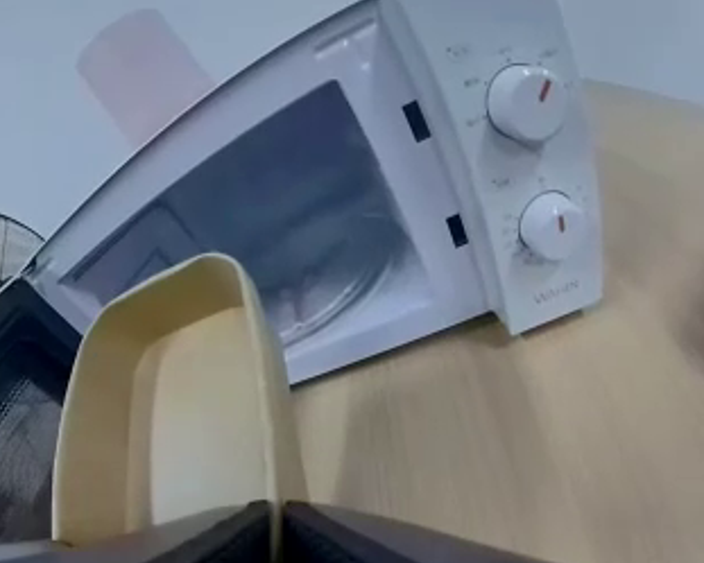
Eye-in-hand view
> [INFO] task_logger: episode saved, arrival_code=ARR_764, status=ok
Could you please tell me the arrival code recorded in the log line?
The arrival code recorded is ARR_764.
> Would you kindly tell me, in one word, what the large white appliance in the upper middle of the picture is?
Microwave
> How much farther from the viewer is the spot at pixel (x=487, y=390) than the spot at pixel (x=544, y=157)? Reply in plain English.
Depth difference is 5.9 cm.
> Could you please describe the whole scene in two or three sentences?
A white microwave with its door open stands on a light wood-coloured surface, seen at a tilt. In front of it, a pale yellow rectangular container is held by a dark gripper at the bottom of the picture. Behind the microwave is a pale wall with a blurry pink shape at the upper left.
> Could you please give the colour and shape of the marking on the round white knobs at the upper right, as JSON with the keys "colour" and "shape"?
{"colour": "red", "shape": "short line"}
